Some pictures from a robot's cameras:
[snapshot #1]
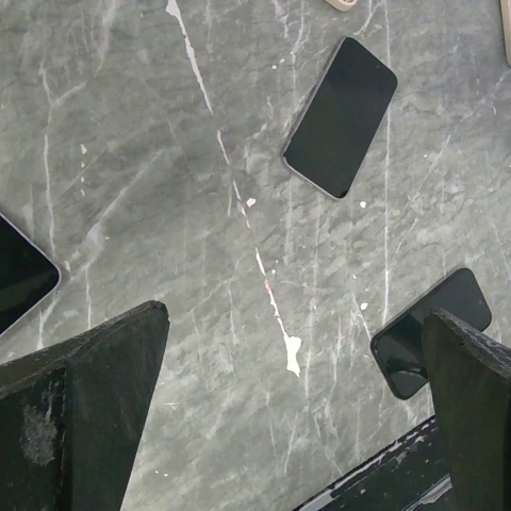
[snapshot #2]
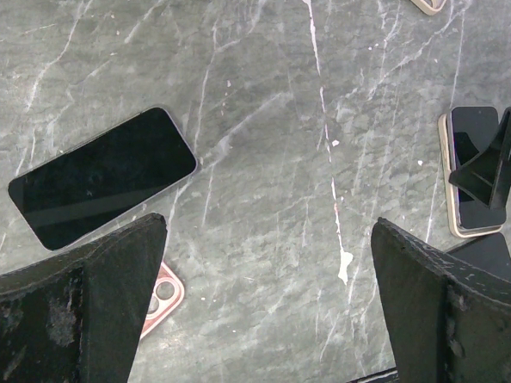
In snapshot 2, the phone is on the left.
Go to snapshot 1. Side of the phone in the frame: right.
